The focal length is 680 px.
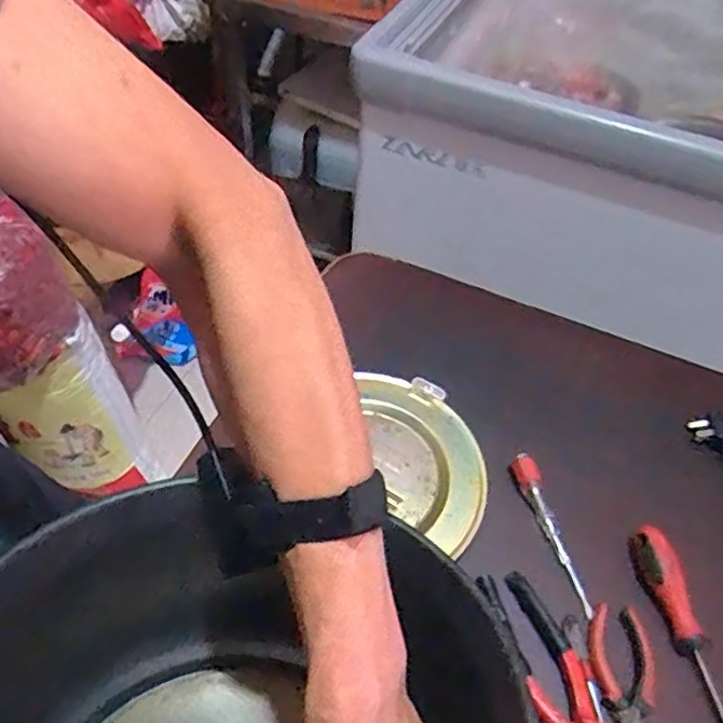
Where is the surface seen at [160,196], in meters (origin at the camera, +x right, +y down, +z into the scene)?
(-0.085, -0.070, 0.286)

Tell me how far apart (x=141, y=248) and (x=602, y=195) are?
972 mm

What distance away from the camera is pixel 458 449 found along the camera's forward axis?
680 millimetres

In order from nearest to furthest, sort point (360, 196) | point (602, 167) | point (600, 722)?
point (600, 722), point (602, 167), point (360, 196)

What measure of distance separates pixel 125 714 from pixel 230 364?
0.264 metres

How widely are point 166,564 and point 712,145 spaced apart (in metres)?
0.938

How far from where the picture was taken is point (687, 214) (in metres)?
1.067

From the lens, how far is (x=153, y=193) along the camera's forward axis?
0.283 m

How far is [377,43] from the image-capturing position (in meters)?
1.136

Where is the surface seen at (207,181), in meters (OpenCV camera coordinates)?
(-0.069, -0.080, 0.303)

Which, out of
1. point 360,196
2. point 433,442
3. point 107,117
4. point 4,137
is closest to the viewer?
point 4,137

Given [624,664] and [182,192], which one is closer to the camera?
[182,192]

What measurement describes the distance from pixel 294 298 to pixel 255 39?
1429 millimetres

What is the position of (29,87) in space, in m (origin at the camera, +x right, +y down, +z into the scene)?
(-0.119, -0.098, 0.243)

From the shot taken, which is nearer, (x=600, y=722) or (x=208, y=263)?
(x=208, y=263)

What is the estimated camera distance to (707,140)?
0.977m

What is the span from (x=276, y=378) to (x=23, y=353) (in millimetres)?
839

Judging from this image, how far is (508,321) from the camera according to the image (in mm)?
803

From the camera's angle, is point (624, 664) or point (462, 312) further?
point (462, 312)

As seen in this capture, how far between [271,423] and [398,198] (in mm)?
1105

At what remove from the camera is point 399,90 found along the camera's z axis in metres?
1.118

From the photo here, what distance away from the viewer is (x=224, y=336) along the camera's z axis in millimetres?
309

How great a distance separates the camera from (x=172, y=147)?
11.49 inches
